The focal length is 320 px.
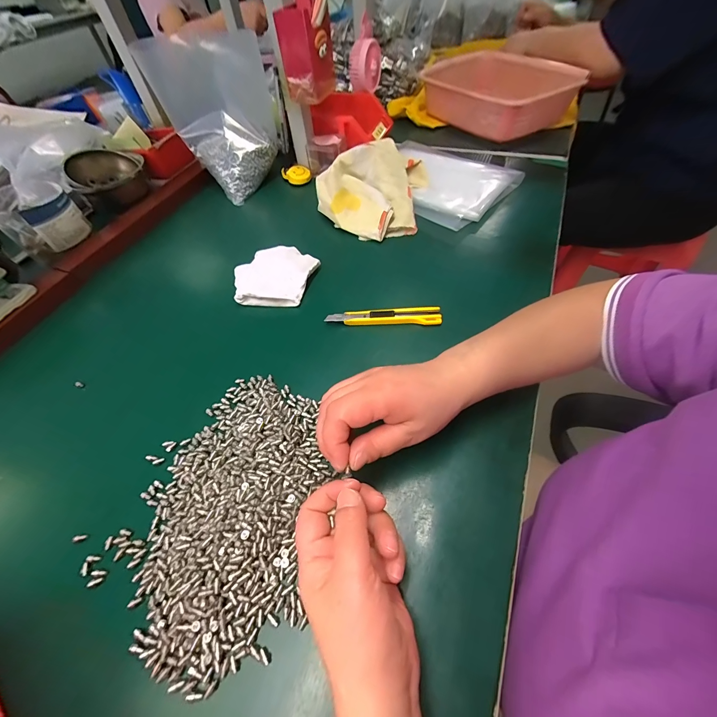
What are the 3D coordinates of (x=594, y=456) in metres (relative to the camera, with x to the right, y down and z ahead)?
(0.194, 0.081, 0.261)

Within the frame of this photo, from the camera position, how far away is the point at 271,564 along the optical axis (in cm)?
24.2

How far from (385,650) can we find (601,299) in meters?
0.331

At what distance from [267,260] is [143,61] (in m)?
0.378

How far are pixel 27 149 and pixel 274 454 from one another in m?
0.702

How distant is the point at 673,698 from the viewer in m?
0.149

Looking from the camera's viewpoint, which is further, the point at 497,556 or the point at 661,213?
the point at 661,213

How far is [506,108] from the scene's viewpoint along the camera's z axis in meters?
0.555

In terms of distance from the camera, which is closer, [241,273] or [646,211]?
[241,273]

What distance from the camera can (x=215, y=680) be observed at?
21.2 cm

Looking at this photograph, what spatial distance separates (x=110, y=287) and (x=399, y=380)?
0.506 metres

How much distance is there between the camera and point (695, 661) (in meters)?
0.150

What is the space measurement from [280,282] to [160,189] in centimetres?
38.4

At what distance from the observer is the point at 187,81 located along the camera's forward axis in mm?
501

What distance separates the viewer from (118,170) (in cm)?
57.2

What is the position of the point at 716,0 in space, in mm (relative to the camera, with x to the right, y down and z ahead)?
(577, -577, 513)

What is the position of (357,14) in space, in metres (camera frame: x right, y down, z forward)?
(-0.001, -0.739, 0.685)

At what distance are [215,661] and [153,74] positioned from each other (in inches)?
29.08

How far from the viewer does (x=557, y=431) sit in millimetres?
502

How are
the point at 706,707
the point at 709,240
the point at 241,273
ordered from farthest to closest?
the point at 709,240, the point at 241,273, the point at 706,707

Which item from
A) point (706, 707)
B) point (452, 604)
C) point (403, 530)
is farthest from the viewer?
point (403, 530)

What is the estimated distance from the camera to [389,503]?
26.8cm

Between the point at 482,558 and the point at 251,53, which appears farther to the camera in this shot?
the point at 251,53
